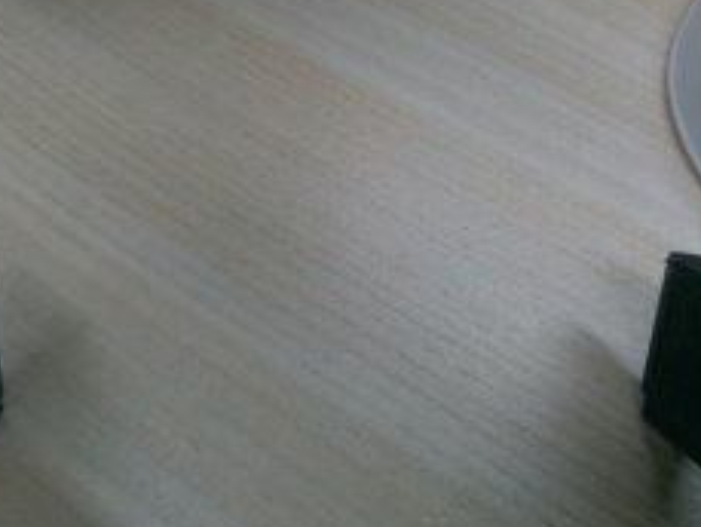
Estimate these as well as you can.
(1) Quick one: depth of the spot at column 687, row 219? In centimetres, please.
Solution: approximately 11.9 centimetres
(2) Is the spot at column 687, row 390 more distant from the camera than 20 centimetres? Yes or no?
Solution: no
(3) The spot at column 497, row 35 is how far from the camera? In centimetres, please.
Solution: approximately 13.1 centimetres
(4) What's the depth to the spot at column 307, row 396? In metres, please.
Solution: approximately 0.098 metres
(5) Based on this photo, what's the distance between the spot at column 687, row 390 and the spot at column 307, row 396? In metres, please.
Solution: approximately 0.048 metres
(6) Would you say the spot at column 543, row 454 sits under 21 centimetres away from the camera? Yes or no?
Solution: yes
